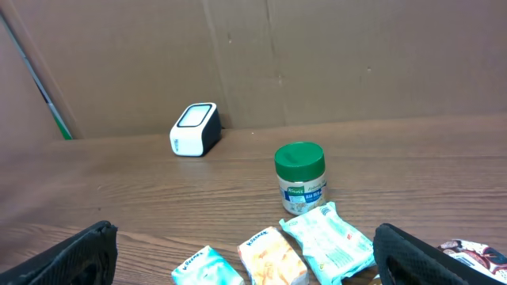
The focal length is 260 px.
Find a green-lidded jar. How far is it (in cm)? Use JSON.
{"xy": [299, 163], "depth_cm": 32.0}
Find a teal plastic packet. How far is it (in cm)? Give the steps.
Location: (337, 248)
Edges: (305, 258), (351, 226)
Apparent size = sqrt((351 - 305)^2 + (258 - 226)^2) = 56 px
True size ≈ 6.0 cm
Distance = focal length * true size / apparent size = 260 * 6.0 / 56 = 27.9 cm
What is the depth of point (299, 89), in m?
0.595
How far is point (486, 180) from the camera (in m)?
0.341
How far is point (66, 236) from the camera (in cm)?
41.7
